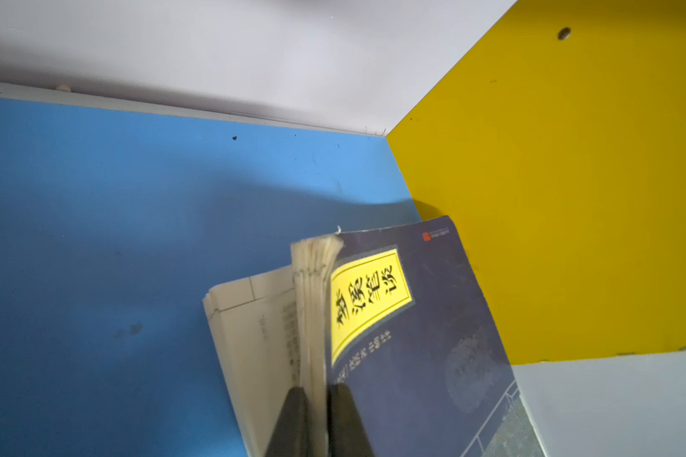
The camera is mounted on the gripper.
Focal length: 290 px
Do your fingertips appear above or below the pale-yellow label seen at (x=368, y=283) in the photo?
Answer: The fingertips appear below the pale-yellow label seen at (x=368, y=283) in the photo.
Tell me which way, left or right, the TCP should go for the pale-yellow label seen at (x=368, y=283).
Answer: Relative to the gripper, the pale-yellow label seen at (x=368, y=283) is on the right.
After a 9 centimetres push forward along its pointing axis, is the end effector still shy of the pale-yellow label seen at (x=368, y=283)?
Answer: No.
